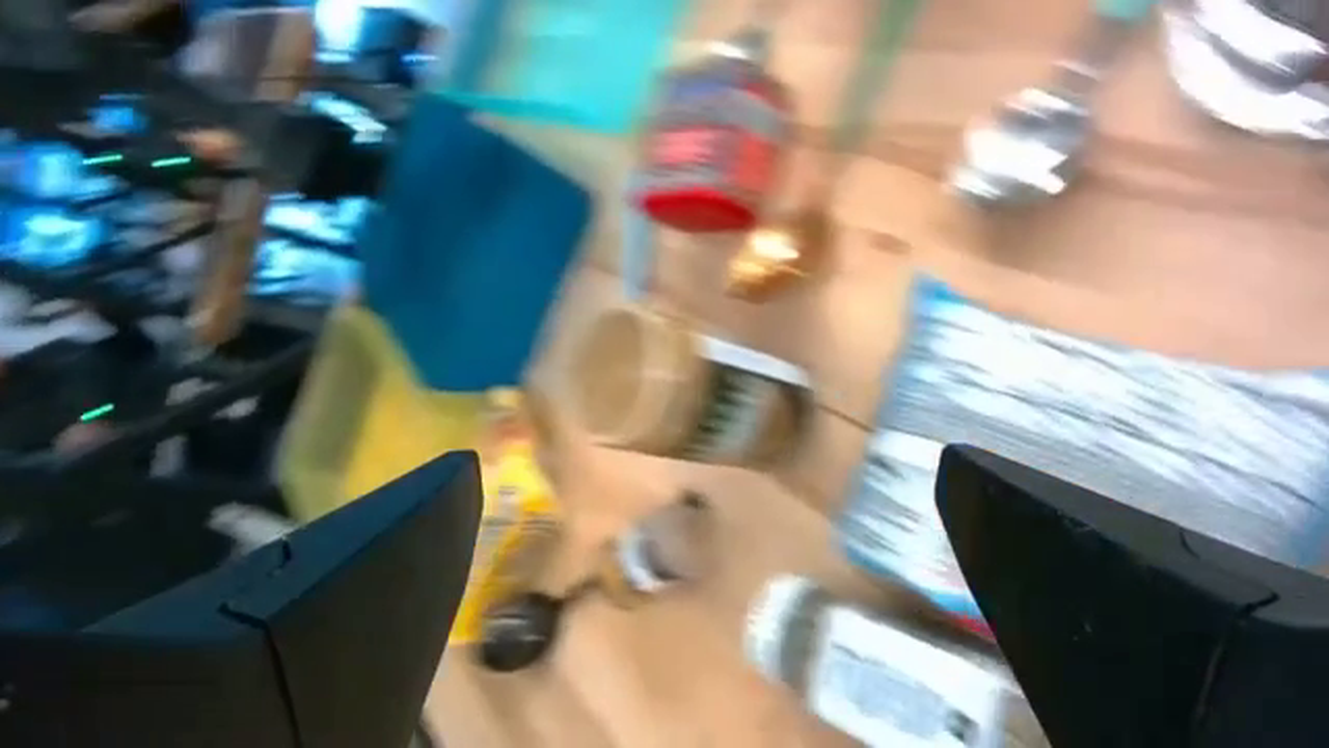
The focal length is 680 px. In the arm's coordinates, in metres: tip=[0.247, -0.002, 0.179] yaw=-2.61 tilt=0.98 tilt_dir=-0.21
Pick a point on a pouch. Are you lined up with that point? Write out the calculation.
Pouch: pixel (1080, 449)
Going straight down, the gripper lands at: (1099, 510)
Gap right in the picture ≈ 0.010 m (measured in the arm's xy plane; from this camera angle, the point appears left of the landing spot)
Gap up in the picture ≈ 0.017 m
Picture right, in the arm's axes = (cos(yaw), sin(yaw)) = (cos(-2.61), sin(-2.61)) = (-0.862, -0.507)
Picture up, in the arm's axes = (-sin(yaw), cos(yaw)) = (0.507, -0.862)
Move = gap right · picture right + gap up · picture up = 0.010 · (-0.862, -0.507) + 0.017 · (0.507, -0.862) = (0.000, -0.020) m
Goal = tip + move = (0.247, -0.002) + (0.000, -0.020) = (0.247, -0.022) m
Distance to move = √(0.000² + (-0.020)²) = 0.02000 m
Lined up (within 0.02 m)? 0.02000 ≥ 0.02, so no
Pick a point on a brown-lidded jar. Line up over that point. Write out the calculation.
Brown-lidded jar: pixel (675, 395)
Going straight down, the gripper lands at: (1099, 510)
Gap right in the picture ≈ -0.104 m
Gap up in the picture ≈ 0.042 m
Picture right, in the arm's axes = (cos(yaw), sin(yaw)) = (cos(-2.61), sin(-2.61)) = (-0.862, -0.507)
Picture up, in the arm's axes = (-sin(yaw), cos(yaw)) = (0.507, -0.862)
Move = gap right · picture right + gap up · picture up = -0.104 · (-0.862, -0.507) + 0.042 · (0.507, -0.862) = (0.111, 0.017) m
Goal = tip + move = (0.247, -0.002) + (0.111, 0.017) = (0.358, 0.015) m
Distance to move = √(0.111² + 0.017²) = 0.112 m
Lined up before the move (within 0.02 m)? 0.112 ≥ 0.02, so no
